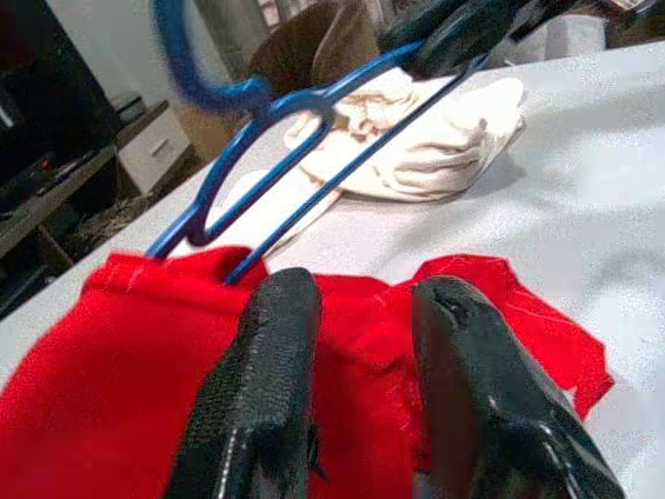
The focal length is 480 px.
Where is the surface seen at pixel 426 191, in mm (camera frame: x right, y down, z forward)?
(83, -51, 426)

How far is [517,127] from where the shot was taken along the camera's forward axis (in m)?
0.472

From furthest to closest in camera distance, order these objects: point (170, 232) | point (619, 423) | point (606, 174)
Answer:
point (606, 174) > point (619, 423) > point (170, 232)

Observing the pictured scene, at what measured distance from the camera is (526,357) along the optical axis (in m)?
0.070

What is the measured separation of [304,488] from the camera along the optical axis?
0.210ft

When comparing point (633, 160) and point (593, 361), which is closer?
point (593, 361)

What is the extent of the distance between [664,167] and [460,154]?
144mm

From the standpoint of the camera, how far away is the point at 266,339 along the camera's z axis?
6.9cm

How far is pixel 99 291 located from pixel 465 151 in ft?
1.131

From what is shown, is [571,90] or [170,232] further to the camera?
[571,90]

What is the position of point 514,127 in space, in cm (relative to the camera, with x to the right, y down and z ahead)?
(17.6, -11.7, 46.8)

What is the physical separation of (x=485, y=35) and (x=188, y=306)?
0.172m

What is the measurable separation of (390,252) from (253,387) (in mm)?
335

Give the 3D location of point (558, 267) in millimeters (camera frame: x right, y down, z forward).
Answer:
(143, 12, 306)

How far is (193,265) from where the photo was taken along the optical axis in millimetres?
162

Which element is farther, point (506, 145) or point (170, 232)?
point (506, 145)

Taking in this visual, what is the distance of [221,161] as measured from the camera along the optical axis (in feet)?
0.492

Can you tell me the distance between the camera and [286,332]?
2.84 inches

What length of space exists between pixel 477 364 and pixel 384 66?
16.1 centimetres

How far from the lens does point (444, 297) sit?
83 mm

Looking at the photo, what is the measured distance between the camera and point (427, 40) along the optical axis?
0.209 m

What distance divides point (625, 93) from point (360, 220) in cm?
27.6

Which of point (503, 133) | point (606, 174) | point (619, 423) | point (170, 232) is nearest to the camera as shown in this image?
point (170, 232)
